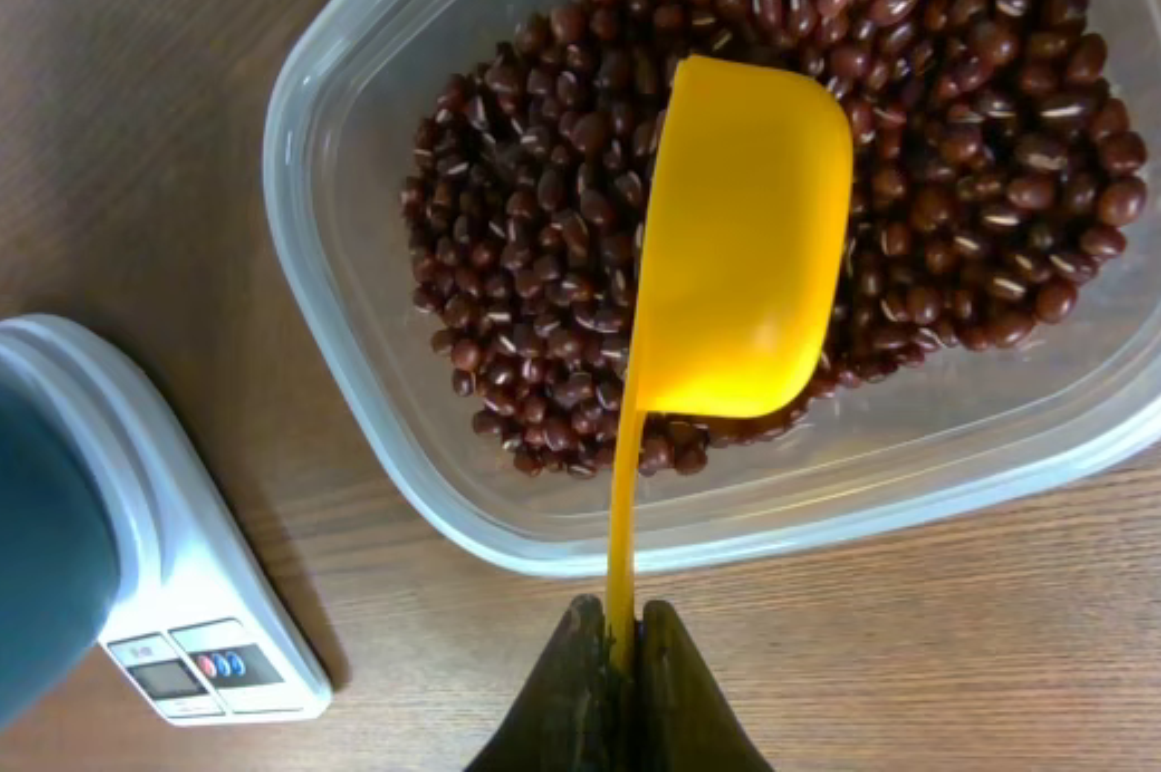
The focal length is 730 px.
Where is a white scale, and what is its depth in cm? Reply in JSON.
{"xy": [204, 641], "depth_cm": 34.1}
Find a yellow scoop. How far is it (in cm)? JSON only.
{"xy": [744, 228], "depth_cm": 10.8}
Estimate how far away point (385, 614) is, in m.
0.30
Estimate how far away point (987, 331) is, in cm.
12.7
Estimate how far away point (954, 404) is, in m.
0.14
